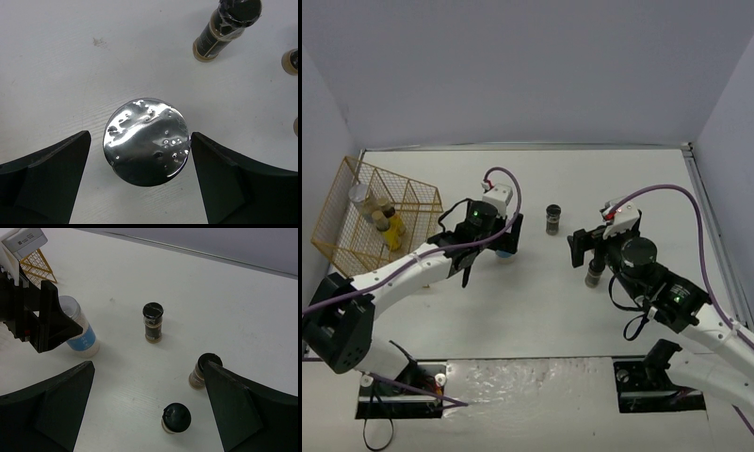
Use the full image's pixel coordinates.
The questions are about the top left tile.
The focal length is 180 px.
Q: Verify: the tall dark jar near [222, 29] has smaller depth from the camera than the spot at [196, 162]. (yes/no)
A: no
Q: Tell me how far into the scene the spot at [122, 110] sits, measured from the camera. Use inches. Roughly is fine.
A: Approximately 5 in.
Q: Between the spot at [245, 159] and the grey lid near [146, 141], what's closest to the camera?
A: The spot at [245, 159], I think.
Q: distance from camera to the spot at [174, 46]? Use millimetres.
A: The camera is 274 mm from the spot at [174, 46].
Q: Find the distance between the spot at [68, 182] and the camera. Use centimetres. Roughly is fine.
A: Close to 11 cm.
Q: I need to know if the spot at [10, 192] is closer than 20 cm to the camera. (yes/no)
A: yes
